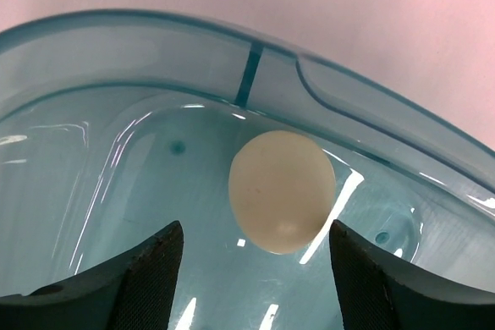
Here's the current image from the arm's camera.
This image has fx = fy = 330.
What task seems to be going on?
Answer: Picking up or placing an object
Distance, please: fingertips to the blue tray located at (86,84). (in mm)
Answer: around 106 mm
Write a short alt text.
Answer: A gripper's dark fingers reach toward a pale rounded object in a clear bluish container.
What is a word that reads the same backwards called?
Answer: A palindrome
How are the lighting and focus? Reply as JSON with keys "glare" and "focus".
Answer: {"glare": "bright reflections on shiny plastic", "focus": "slightly soft"}
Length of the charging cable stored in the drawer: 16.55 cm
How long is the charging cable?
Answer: The charging cable is 16.55 cm long.
